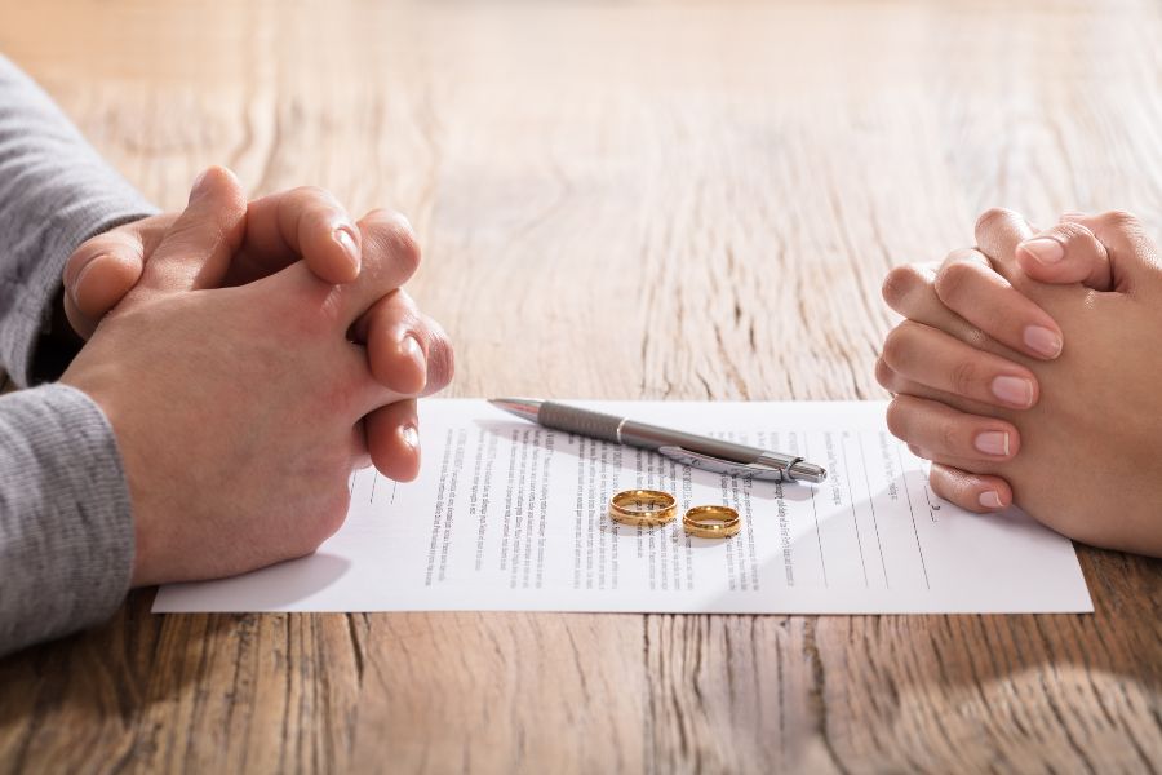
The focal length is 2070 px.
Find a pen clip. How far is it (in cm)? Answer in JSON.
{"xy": [721, 464], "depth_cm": 72.6}
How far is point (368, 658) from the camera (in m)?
0.636
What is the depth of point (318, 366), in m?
0.682
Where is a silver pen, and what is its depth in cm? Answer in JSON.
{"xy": [666, 442], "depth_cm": 73.7}
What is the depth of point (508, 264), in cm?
91.3
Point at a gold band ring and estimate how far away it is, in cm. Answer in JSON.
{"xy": [643, 508], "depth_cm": 70.3}
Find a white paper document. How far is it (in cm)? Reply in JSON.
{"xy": [593, 561], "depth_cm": 67.6}
